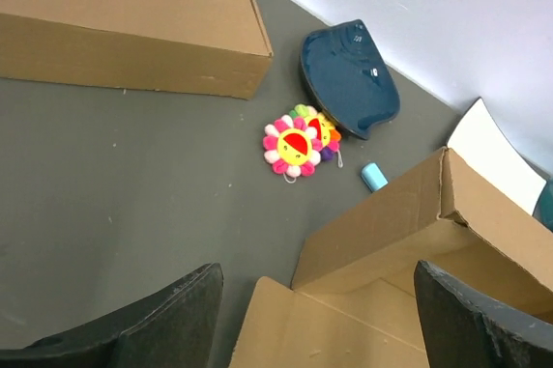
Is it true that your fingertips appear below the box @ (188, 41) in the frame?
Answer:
Yes.
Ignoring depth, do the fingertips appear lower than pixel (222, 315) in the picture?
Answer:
No.
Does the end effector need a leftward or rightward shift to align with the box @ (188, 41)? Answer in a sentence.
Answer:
For alignment with the box @ (188, 41), the direction of travel is left.
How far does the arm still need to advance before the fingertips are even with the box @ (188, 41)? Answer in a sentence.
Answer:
The gripper's remaining advance to be level with the box @ (188, 41) is 0.247 m.
